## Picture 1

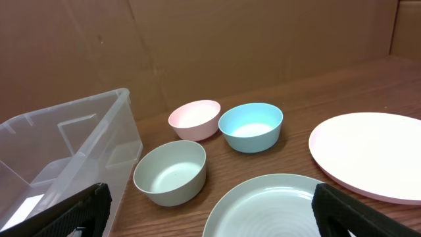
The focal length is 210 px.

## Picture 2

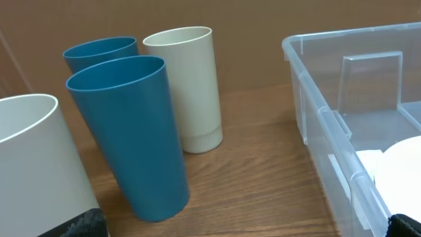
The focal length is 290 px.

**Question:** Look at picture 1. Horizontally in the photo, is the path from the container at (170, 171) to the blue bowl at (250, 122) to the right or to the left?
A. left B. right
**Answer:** B.

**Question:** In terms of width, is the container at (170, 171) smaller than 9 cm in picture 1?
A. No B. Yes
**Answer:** A.

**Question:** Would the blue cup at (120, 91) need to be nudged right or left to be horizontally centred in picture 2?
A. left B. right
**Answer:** B.

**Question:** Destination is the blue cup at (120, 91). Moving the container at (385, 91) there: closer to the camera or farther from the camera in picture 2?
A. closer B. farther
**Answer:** A.

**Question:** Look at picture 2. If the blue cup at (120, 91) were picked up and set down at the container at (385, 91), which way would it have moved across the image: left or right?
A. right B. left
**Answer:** A.

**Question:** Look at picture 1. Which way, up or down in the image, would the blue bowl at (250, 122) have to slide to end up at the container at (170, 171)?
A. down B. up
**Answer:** A.

